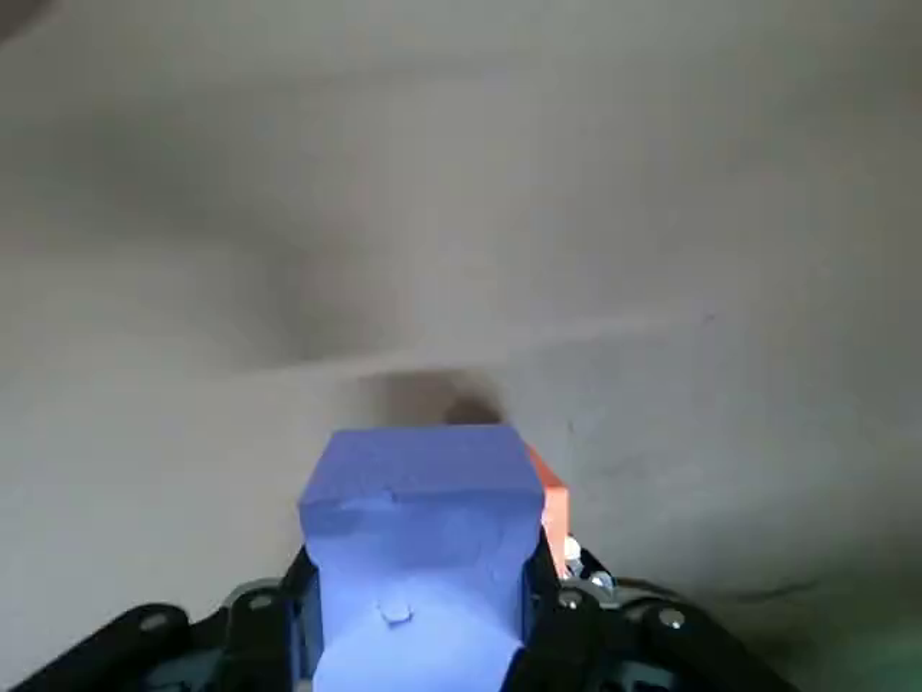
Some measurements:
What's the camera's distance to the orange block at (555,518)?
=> Maybe 20 cm.
